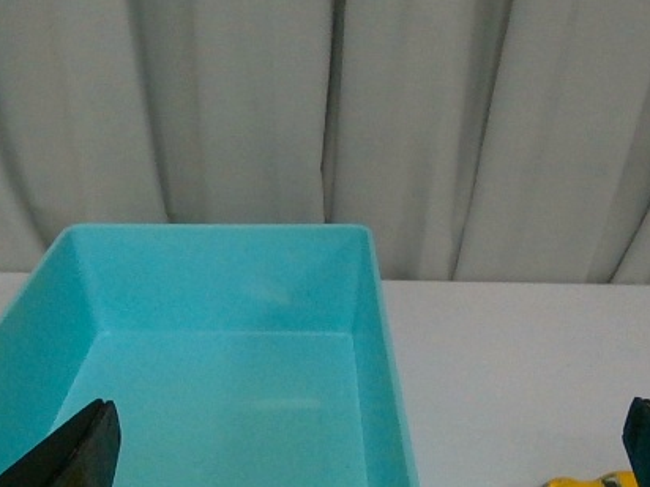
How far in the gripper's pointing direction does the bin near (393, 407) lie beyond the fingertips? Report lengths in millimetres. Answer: Around 163 millimetres
